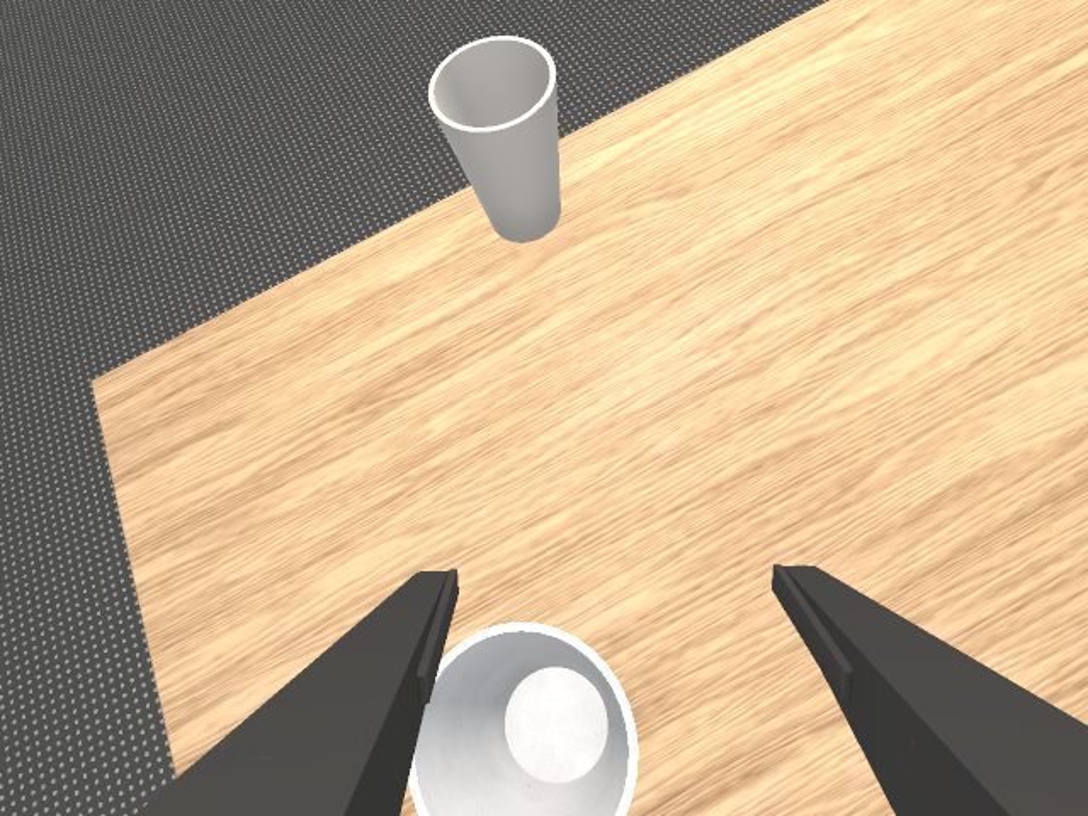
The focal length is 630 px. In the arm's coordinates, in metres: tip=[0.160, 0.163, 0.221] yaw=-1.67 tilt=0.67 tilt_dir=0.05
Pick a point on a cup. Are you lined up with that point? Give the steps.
Cup: at (524, 730)
Where the gripper would land if it went straight down: (632, 632)
Error right in the image ≈ -0.053 m
Error up in the image ≈ -0.042 m
Image right, in the arm's axes = (cos(yaw), sin(yaw)) = (cos(-1.67), sin(-1.67)) = (-0.099, -0.995)
Image up, in the arm's axes = (-sin(yaw), cos(yaw)) = (0.995, -0.099)
Move = error right × image right + error up × image up = -0.053 × (-0.099, -0.995) + (-0.042) × (0.995, -0.099) = (-0.037, 0.057) m
New position = tip + move = (0.160, 0.163) + (-0.037, 0.057) = (0.123, 0.220) m
Distance to move = √((-0.037)² + 0.057²) = 0.068 m
Lined up (within 0.02 m)? 0.068 ≥ 0.02, so no
